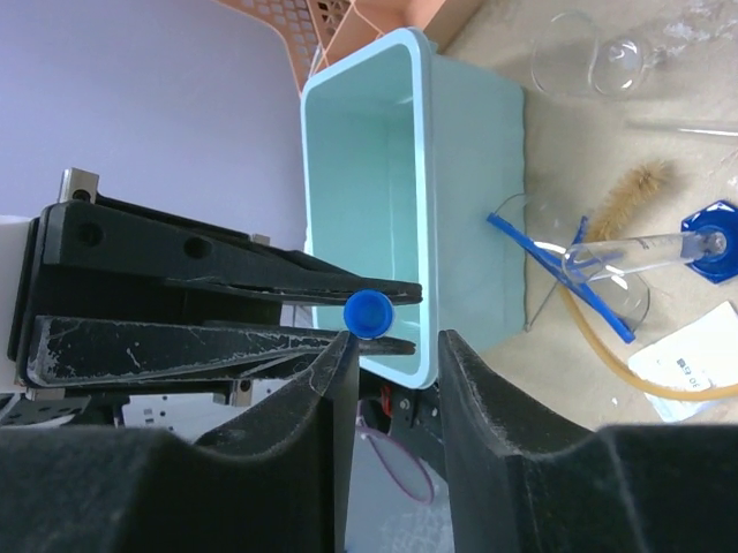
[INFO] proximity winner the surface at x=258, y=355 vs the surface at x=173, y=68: the surface at x=258, y=355
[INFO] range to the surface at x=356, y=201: 58 centimeters
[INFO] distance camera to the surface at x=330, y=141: 55 centimeters
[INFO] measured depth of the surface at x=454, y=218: 41 centimeters
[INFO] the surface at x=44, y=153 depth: 70 centimeters
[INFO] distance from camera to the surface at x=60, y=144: 70 centimeters
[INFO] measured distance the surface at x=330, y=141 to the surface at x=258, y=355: 42 centimeters
